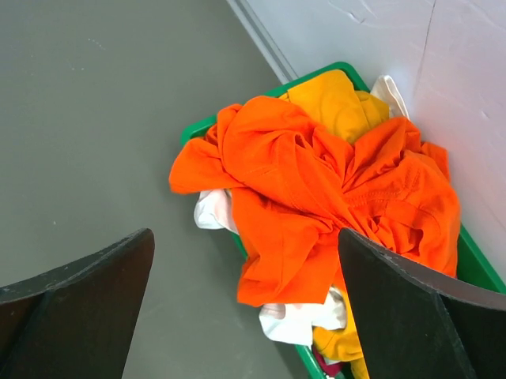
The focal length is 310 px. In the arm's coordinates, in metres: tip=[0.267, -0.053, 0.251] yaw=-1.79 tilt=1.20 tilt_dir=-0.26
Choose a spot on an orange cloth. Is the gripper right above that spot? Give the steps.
Orange cloth: at (303, 185)
Spot straight below the gripper: (225, 271)
Error right in the picture: about 0.068 m
Error up in the picture: about 0.076 m
Picture right, in the arm's axes = (cos(yaw), sin(yaw)) = (cos(-1.79), sin(-1.79)) = (-0.217, -0.976)
Picture up, in the arm's axes = (-sin(yaw), cos(yaw)) = (0.976, -0.217)
Move = error right * picture right + error up * picture up = 0.068 * (-0.217, -0.976) + 0.076 * (0.976, -0.217) = (0.059, -0.083) m
Target = tip + move = (0.267, -0.053) + (0.059, -0.083) = (0.326, -0.136) m
Length of the move = sqrt(0.059^2 + (-0.083)^2) = 0.102 m
Lined up (within 0.02 m)? 0.102 >= 0.02, so no
